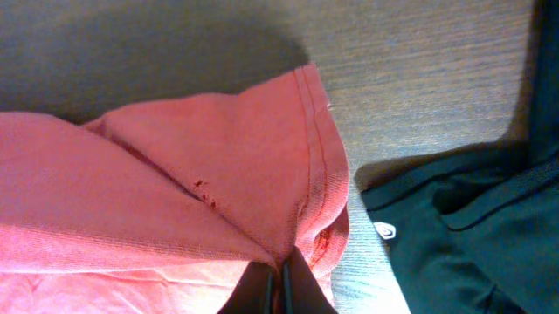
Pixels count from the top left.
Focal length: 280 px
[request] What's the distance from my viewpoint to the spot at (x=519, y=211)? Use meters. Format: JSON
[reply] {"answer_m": 0.191}
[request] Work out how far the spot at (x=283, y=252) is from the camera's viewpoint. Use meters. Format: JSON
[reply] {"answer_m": 0.085}
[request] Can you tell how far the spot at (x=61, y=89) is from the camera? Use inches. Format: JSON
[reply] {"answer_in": 10.3}
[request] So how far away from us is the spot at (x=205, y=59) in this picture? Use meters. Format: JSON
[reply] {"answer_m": 0.230}
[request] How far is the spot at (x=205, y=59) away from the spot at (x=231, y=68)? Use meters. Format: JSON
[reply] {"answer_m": 0.023}
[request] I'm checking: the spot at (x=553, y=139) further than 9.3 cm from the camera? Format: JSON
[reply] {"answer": true}
